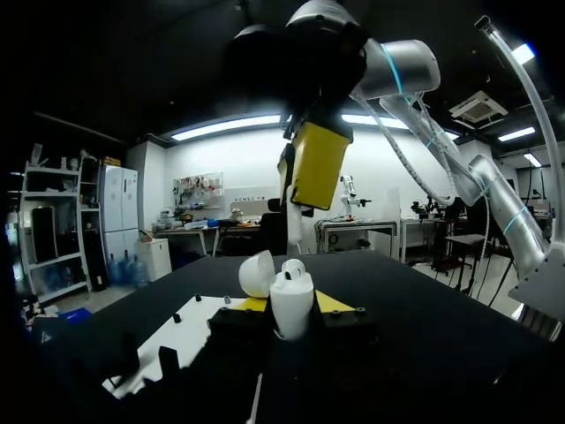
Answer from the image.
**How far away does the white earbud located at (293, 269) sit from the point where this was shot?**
11 cm.

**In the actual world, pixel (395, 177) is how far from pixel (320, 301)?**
353 cm.

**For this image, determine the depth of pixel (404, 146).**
302 cm.

